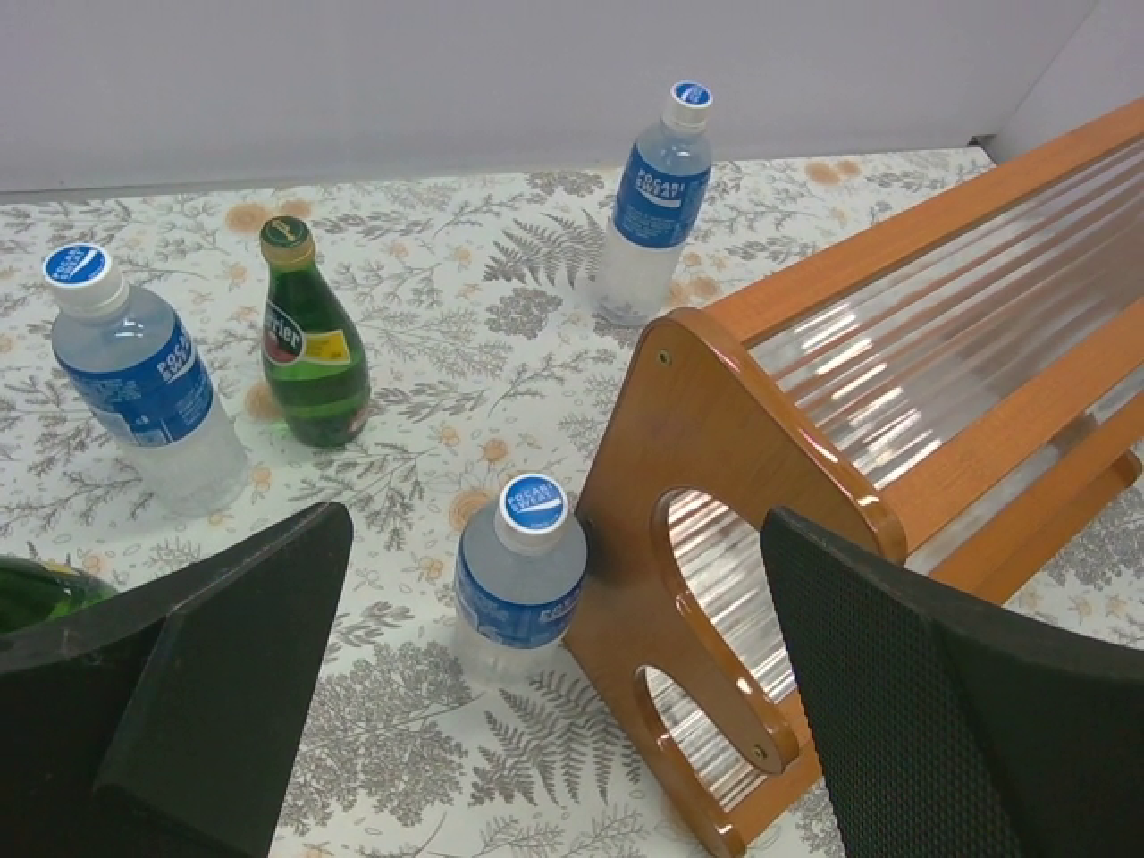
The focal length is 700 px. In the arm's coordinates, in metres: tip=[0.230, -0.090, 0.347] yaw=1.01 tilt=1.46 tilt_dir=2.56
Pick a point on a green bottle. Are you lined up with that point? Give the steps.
Green bottle: pixel (315, 365)
Spot straight below the gripper: (464, 761)
Error right in the picture: about -0.116 m
Error up in the picture: about 0.209 m
Picture right, in the arm's axes = (cos(yaw), sin(yaw)) = (cos(1.01), sin(1.01)) = (0.532, 0.847)
Picture up, in the arm's axes = (-sin(yaw), cos(yaw)) = (-0.847, 0.532)
Move = error right * picture right + error up * picture up = -0.116 * (0.532, 0.847) + 0.209 * (-0.847, 0.532) = (-0.239, 0.013) m
Goal = tip + move = (0.230, -0.090) + (-0.239, 0.013) = (-0.009, -0.077) m
Length of the move = sqrt((-0.239)^2 + 0.013^2) = 0.239 m
Lined up (within 0.02 m)? 0.239 >= 0.02, so no
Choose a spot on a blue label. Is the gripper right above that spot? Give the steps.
Blue label: pixel (656, 204)
Spot straight below the gripper: (464, 761)
Error right in the picture: about 0.104 m
Error up in the picture: about 0.358 m
Picture right, in the arm's axes = (cos(yaw), sin(yaw)) = (cos(1.01), sin(1.01)) = (0.532, 0.847)
Picture up, in the arm's axes = (-sin(yaw), cos(yaw)) = (-0.847, 0.532)
Move = error right * picture right + error up * picture up = 0.104 * (0.532, 0.847) + 0.358 * (-0.847, 0.532) = (-0.248, 0.279) m
Goal = tip + move = (0.230, -0.090) + (-0.248, 0.279) = (-0.018, 0.189) m
Length of the move = sqrt((-0.248)^2 + 0.279^2) = 0.373 m
Lined up (within 0.02 m)? 0.373 >= 0.02, so no
